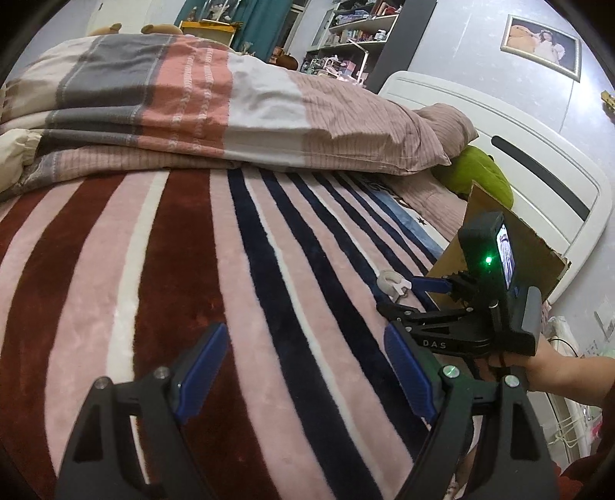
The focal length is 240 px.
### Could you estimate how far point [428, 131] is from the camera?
0.509 m

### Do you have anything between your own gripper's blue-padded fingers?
No, my fingers are open and empty.

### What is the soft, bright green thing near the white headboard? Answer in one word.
Pillow

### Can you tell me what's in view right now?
I see a bed with a striped cover and a folded duvet, my open gripper in front, and a person's hand at the right holding another black gripper device near a small pale object.

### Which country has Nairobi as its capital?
Kenya

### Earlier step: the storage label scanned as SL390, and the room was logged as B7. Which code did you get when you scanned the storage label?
The storage label scanned as SL390.

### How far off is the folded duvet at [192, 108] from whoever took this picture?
0.303 m

